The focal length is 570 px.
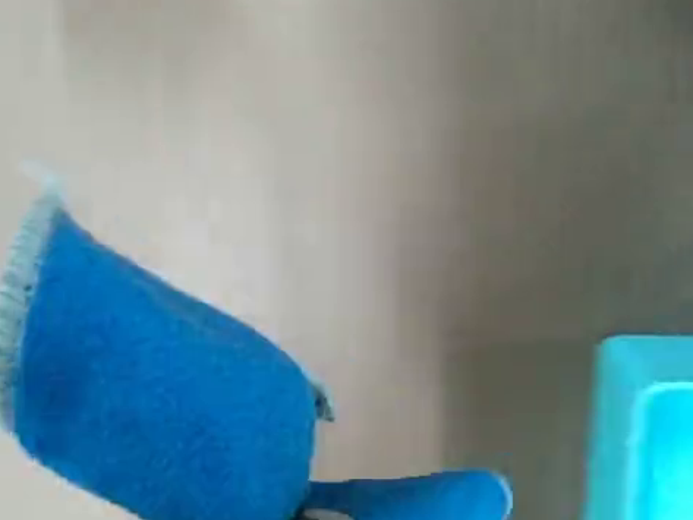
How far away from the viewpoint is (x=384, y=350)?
0.42 meters

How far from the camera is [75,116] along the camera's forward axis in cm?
41.0

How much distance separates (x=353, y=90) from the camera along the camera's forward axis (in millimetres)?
383

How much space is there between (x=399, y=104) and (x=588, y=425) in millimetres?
261

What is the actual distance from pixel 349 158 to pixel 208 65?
11.5 cm

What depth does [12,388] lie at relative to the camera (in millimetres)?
98

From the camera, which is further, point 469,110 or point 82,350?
point 469,110

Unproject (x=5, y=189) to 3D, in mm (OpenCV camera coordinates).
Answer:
(-267, -56, 429)

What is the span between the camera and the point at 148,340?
10.1cm

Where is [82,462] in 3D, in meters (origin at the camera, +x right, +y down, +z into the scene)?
(-0.046, 0.035, 0.094)

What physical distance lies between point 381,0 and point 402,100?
0.06 metres

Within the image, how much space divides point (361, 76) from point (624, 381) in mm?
246

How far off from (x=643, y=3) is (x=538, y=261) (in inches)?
6.34

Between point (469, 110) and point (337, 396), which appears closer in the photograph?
point (469, 110)

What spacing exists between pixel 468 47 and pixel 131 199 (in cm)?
25.6

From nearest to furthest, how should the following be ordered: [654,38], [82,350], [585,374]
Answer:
[82,350] → [654,38] → [585,374]

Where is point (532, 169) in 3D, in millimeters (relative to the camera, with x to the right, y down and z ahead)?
(119, -58, 379)

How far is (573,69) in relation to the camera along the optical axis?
1.197ft

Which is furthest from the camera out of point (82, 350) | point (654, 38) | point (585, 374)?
point (585, 374)

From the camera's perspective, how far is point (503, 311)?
40.1 centimetres

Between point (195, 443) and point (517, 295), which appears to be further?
point (517, 295)

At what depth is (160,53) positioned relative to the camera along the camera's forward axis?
39.3 cm

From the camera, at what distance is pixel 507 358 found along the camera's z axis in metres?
0.41
